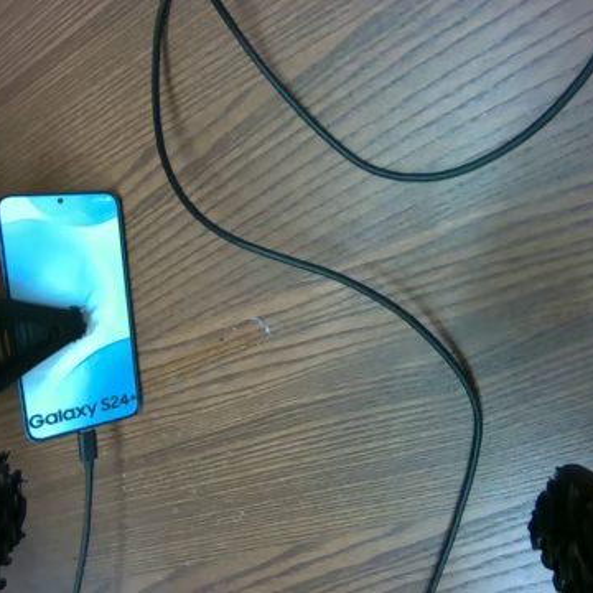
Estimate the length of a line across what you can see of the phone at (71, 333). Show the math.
Real size: about 15.6 cm
Endpoints: (57, 195), (81, 428)
Apparent size = sqrt((81 - 57)^2 + (428 - 195)^2) = 234 px
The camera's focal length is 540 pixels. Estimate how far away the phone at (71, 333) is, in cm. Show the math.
Depth = focal length * real size / apparent size = 540 * 15.6 / 234 = 36.0 cm
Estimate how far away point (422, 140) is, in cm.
29.1
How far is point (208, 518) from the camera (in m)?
0.382
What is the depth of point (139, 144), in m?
0.353
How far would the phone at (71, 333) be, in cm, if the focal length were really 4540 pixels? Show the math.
Depth = focal length * real size / apparent size = 4540 * 15.6 / 234 = 302.7 cm
